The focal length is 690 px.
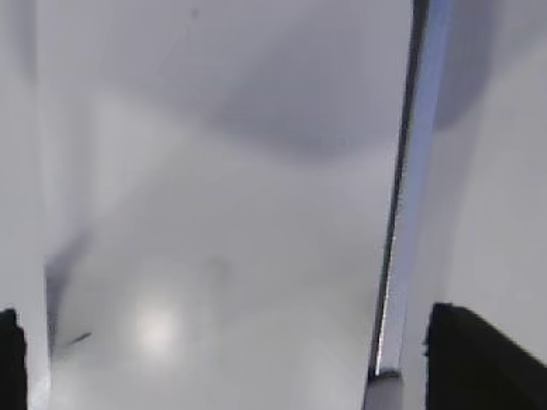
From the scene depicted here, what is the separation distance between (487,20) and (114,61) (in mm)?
87

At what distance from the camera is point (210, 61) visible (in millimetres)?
112

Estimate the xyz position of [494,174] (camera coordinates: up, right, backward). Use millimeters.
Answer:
(7, 52, -169)

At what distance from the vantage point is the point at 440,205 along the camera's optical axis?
6.74 inches

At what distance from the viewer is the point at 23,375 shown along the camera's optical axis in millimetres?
116

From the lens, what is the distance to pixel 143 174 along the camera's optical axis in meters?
0.12

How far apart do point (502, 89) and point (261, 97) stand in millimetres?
72

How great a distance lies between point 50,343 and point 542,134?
11.9 centimetres

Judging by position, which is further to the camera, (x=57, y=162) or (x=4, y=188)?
(x=4, y=188)

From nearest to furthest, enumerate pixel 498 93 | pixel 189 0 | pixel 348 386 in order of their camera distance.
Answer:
pixel 189 0 → pixel 348 386 → pixel 498 93

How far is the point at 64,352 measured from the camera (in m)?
0.13

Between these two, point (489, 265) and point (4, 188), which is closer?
point (4, 188)

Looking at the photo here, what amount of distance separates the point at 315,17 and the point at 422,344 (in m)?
0.10

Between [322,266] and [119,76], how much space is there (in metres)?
0.05

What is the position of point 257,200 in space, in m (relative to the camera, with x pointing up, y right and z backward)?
(0.001, -0.003, -0.118)

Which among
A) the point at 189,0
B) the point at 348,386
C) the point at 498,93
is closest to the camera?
the point at 189,0

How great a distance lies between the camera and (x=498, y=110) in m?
0.16

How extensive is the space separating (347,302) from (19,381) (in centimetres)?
5.9

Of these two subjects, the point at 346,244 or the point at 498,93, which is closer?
the point at 346,244

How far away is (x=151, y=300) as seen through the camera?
12.2 cm

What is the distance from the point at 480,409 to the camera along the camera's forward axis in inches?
3.94

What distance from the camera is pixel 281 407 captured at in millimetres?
136

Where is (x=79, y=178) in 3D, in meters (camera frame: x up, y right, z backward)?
(0.005, -0.033, -0.114)
